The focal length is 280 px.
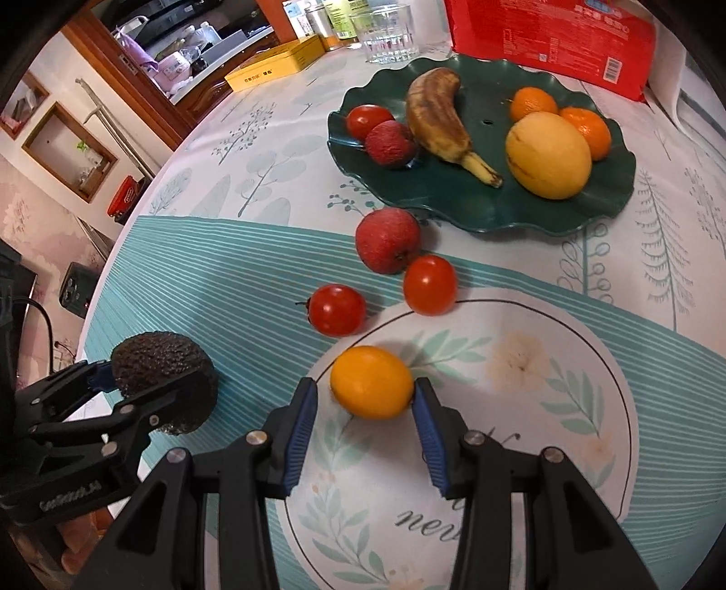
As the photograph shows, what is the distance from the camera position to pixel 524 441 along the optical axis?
4.09 inches

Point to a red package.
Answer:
(545,37)

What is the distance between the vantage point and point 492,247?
0.458ft

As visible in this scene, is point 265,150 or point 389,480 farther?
point 265,150

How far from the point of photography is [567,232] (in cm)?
10.6

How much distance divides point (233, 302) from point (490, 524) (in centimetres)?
18.7

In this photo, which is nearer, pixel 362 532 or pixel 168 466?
pixel 168 466

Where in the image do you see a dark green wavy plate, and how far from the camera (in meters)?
[454,214], 0.131 meters

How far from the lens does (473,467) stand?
6.8 cm

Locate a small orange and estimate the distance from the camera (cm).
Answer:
(370, 382), 10.8 cm

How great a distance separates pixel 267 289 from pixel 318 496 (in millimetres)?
129

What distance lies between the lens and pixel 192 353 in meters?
0.131

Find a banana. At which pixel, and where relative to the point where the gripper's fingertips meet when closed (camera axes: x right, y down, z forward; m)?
(436, 119), offset (0.043, -0.155, 0.007)

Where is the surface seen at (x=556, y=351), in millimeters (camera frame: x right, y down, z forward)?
(96, 19, 113)

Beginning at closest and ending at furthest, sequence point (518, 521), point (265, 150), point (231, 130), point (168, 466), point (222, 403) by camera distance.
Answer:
point (168, 466), point (518, 521), point (222, 403), point (265, 150), point (231, 130)

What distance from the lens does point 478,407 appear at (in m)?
0.116

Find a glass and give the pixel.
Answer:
(386, 37)

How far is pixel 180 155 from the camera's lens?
0.334 meters

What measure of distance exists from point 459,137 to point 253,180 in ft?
0.596

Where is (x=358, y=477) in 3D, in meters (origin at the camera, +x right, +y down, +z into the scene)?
(-0.003, 0.082, 0.120)

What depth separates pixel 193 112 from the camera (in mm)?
842

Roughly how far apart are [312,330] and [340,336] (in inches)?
0.68

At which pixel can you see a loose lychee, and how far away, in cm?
[386, 239], 12.7 cm
